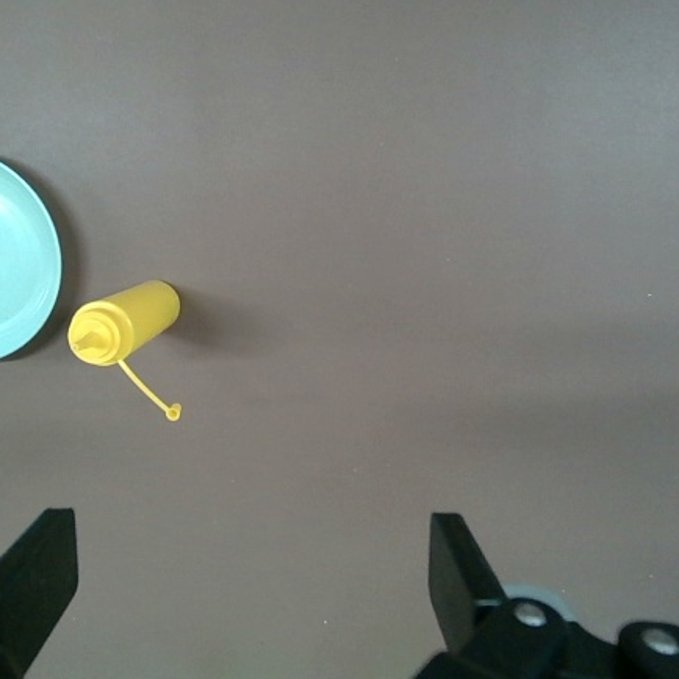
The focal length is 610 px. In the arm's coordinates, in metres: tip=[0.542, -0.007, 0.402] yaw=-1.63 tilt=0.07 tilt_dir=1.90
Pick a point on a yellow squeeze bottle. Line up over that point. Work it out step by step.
Yellow squeeze bottle: pixel (125, 319)
Where the gripper would land: (312, 308)
Offset right in the image ≈ -0.130 m
Offset up in the image ≈ 0.011 m
Image right, in the arm's axes = (cos(yaw), sin(yaw)) = (cos(-1.63), sin(-1.63)) = (-0.059, -0.998)
Image up, in the arm's axes = (-sin(yaw), cos(yaw)) = (0.998, -0.059)
Move = offset right × image right + offset up × image up = -0.130 × (-0.059, -0.998) + 0.011 × (0.998, -0.059) = (0.019, 0.129) m
New position = tip + move = (0.542, -0.007) + (0.019, 0.129) = (0.561, 0.122) m
Length of the move = √(0.019² + 0.129²) = 0.130 m
Lined up to begin with (within 0.02 m)? 0.130 ≥ 0.02, so no
